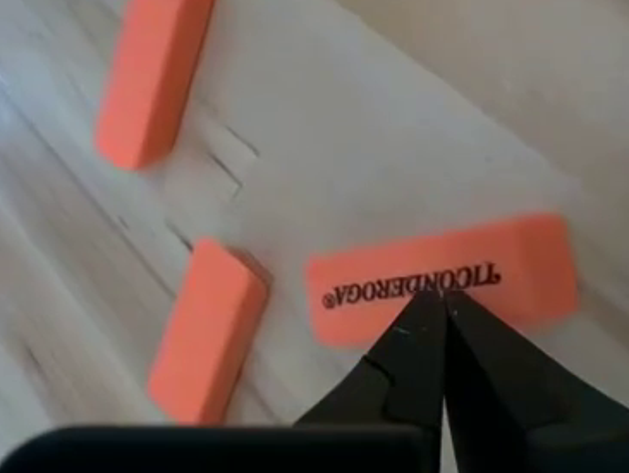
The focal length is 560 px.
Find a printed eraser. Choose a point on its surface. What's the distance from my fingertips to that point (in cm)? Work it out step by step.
Where the fingertips would meet: at (442, 311), depth ~ 10.9 cm
Printed eraser: at (504, 260), depth ~ 11.1 cm
Ahead = object depth - fingertip depth = 11.1 - 10.9 = 0.2 cm
Right of the fingertips ~ 1.2 cm
Down from the fingertips ~ -1.0 cm
Straight-line distance = sqrt(ahead**2 + right**2 + down**2) = sqrt(0.2**2 + 1.2**2 + (-1.0)**2) = 1.6 cm
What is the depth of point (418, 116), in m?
0.130
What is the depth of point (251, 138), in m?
0.153
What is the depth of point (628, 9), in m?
0.109
